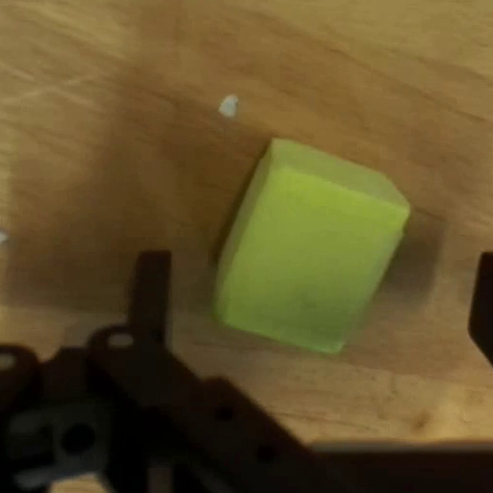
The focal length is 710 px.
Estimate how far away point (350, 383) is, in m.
0.181
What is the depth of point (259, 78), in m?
0.150
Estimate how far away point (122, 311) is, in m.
0.167
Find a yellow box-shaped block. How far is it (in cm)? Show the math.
Location: (310, 254)
Edge pixels: (271, 339), (346, 160)
Apparent size = √((346 - 271)² + (339 - 160)²) = 194 px
Physical size ≈ 4.2 cm
Distance from the camera = focal length · physical size / apparent size = 710 · 4.2 / 194 = 15.4 cm
